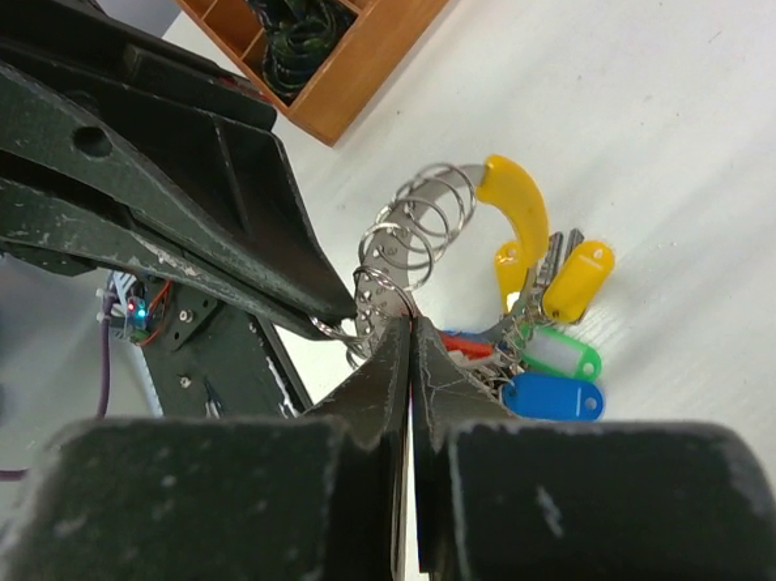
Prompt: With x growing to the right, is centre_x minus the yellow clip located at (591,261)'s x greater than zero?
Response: no

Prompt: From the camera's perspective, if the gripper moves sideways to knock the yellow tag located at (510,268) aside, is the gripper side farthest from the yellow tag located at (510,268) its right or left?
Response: left

